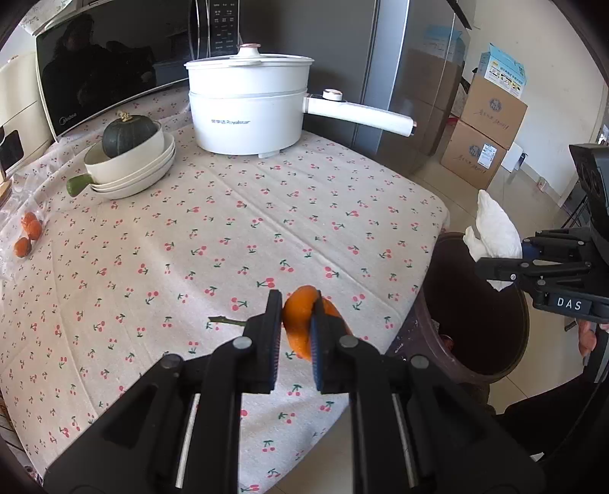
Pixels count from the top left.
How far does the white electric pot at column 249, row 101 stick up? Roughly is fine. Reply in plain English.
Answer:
In this pose, the height of the white electric pot at column 249, row 101 is 175 millimetres.
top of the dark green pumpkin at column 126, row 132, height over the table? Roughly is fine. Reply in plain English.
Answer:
Measured up from the table, the highest point of the dark green pumpkin at column 126, row 132 is at 115 millimetres.
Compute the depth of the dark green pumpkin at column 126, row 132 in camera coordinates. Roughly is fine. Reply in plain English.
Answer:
The z-distance from the camera to the dark green pumpkin at column 126, row 132 is 262 millimetres.
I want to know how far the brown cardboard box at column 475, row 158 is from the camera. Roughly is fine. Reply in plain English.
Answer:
The range from the camera to the brown cardboard box at column 475, row 158 is 918 millimetres.
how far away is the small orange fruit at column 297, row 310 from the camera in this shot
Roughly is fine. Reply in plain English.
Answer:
Looking through the camera, the small orange fruit at column 297, row 310 is about 103 millimetres away.
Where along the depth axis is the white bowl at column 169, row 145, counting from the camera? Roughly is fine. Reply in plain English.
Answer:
Judging by eye, the white bowl at column 169, row 145 is 326 millimetres from the camera.
